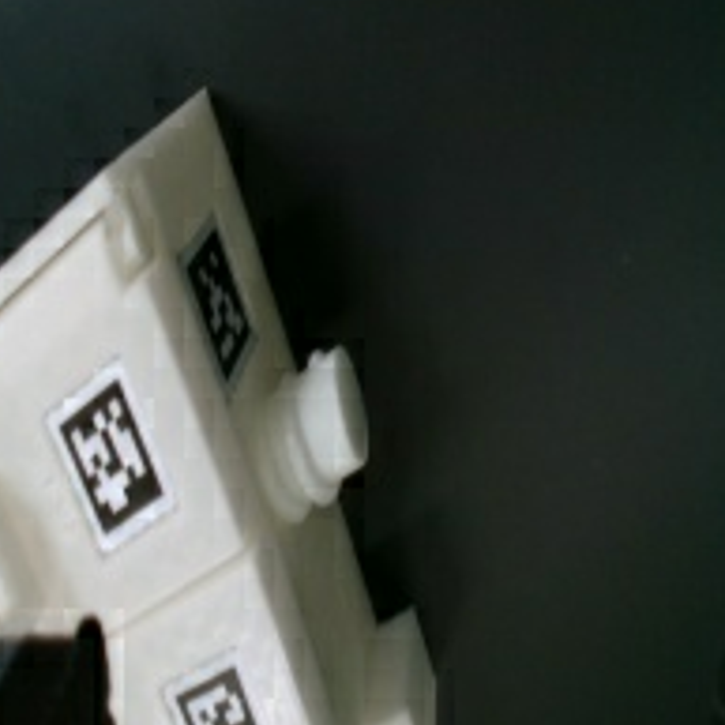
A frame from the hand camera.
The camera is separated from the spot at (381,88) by 6.8 in.
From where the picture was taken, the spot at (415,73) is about 6.7 in away.
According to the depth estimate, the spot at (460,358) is 7.5 in from the camera.
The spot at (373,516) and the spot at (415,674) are 1.3 in apart.
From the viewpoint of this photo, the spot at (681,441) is 7.3 in away.
